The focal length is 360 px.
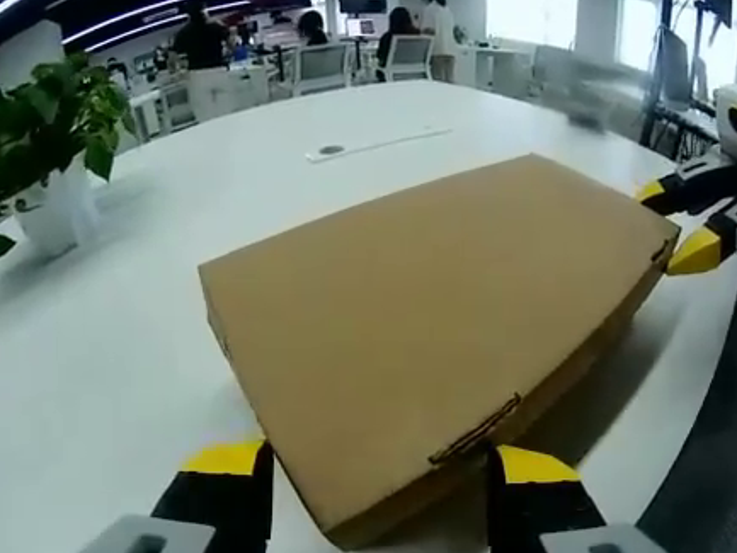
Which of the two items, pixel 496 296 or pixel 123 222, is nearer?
pixel 496 296

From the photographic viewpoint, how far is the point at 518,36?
12.252ft

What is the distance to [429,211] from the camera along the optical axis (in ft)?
0.65

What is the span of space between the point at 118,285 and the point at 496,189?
1.283 ft

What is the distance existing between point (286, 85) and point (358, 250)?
2838 millimetres

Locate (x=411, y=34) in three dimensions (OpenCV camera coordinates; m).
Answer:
(0.344, -2.088, 2.570)

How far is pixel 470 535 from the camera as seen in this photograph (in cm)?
14.7

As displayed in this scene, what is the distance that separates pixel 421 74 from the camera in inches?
111.42

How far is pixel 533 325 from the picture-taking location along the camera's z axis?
0.421ft

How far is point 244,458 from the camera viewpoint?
0.09 m

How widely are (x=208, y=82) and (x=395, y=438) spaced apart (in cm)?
289.3

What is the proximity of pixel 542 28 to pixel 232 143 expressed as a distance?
4.75 meters

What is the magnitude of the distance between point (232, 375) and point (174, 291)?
13.5 centimetres

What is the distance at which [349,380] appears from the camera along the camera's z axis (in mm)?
119

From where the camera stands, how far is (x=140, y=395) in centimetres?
22.5

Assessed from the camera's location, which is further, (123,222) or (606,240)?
(123,222)

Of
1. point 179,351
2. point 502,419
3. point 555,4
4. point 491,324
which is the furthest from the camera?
point 555,4

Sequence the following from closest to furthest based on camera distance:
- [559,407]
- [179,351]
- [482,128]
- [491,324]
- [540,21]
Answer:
[491,324] → [559,407] → [179,351] → [482,128] → [540,21]

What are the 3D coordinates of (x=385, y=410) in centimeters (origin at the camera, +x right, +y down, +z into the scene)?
(0.5, 4.3, 10.8)

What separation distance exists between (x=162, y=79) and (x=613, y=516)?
3.29 meters

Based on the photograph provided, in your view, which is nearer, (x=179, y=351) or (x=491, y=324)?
(x=491, y=324)

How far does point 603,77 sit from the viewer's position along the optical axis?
3114 millimetres

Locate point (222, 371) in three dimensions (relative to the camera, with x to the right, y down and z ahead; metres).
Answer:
(-0.109, 0.070, 0.243)
